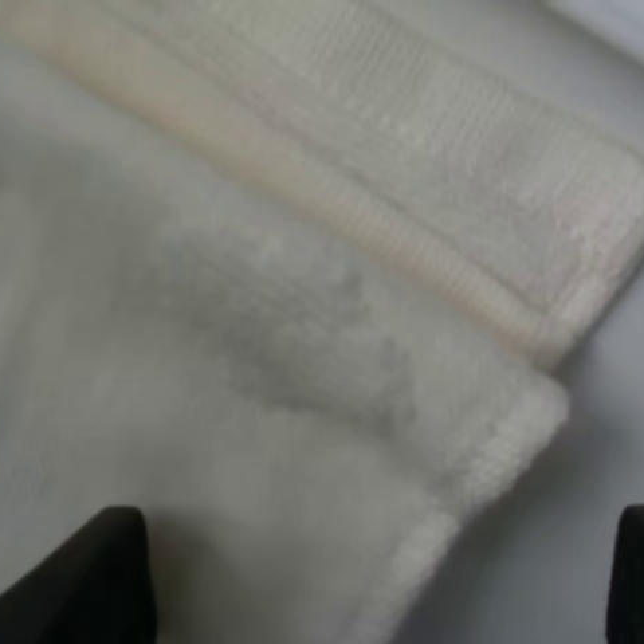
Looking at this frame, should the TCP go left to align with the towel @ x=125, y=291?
Yes
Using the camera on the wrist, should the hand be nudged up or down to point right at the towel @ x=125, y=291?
It has to go up to point at the towel @ x=125, y=291.
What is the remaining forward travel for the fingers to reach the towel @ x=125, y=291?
Around 0.008 metres to go.
